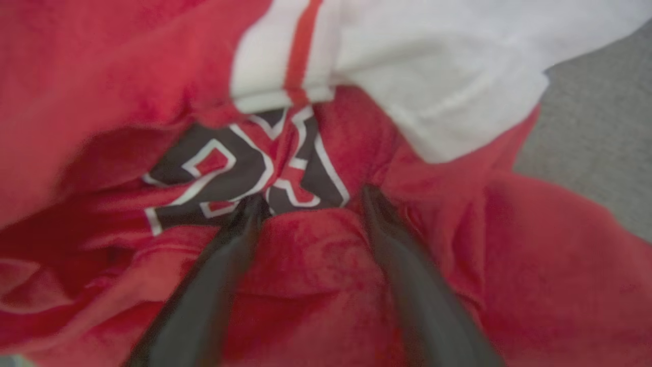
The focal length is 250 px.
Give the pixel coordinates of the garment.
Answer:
(316,265)

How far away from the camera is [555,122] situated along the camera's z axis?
8.4 cm

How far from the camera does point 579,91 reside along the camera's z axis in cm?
8.2

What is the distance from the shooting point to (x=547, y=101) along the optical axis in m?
0.084

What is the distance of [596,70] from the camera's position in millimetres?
81

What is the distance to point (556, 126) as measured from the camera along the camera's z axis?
3.29 inches

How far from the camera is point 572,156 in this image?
0.273 feet

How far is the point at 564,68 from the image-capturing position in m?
0.083

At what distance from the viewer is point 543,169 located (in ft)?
0.279
